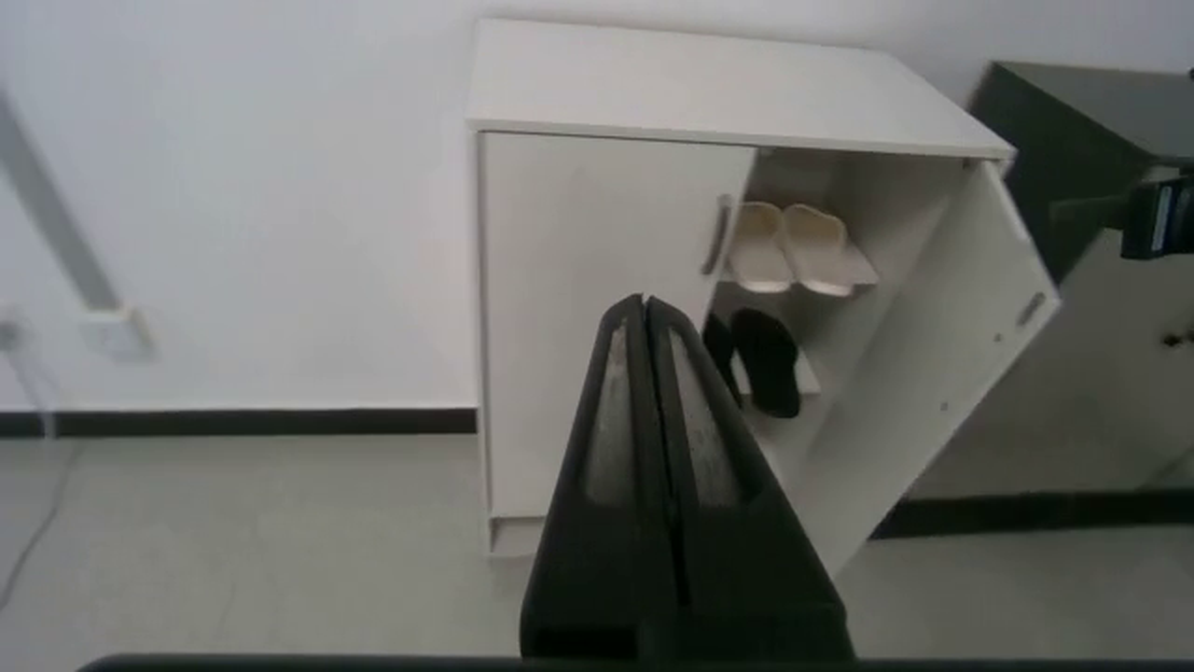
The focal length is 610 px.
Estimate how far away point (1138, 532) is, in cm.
118.2
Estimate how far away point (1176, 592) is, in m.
1.113
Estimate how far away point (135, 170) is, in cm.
75.5
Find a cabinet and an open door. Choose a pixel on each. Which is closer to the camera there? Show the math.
Cabinet: at (709, 84), depth ~ 58.7 cm
Open door: at (971, 355), depth ~ 66.0 cm
Compare the depths: 58.7 < 66.0
Closer: cabinet
